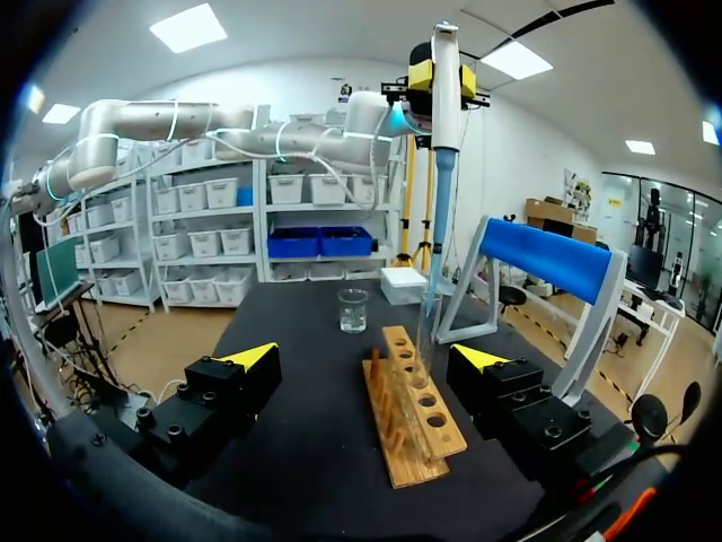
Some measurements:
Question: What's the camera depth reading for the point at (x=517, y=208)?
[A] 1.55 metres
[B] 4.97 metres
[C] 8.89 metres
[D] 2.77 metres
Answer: [D]

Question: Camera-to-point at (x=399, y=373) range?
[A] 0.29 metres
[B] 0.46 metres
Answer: [A]

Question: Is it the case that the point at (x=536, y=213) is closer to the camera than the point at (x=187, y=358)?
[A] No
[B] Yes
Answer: [A]

